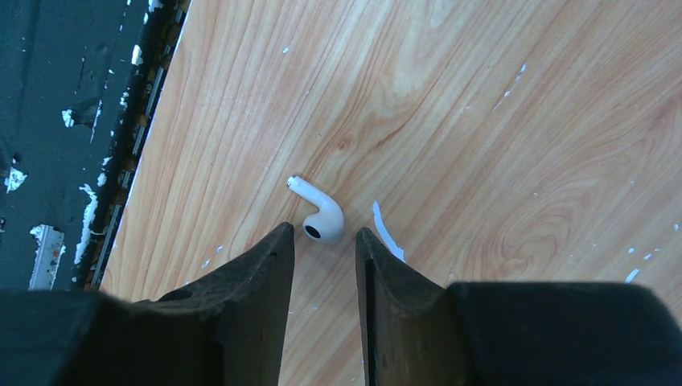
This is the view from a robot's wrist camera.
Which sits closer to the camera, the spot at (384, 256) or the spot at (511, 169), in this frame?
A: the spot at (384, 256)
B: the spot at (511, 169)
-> A
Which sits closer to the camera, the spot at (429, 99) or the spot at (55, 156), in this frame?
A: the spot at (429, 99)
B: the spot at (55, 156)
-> A
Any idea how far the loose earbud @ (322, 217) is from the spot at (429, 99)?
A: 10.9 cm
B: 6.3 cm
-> B
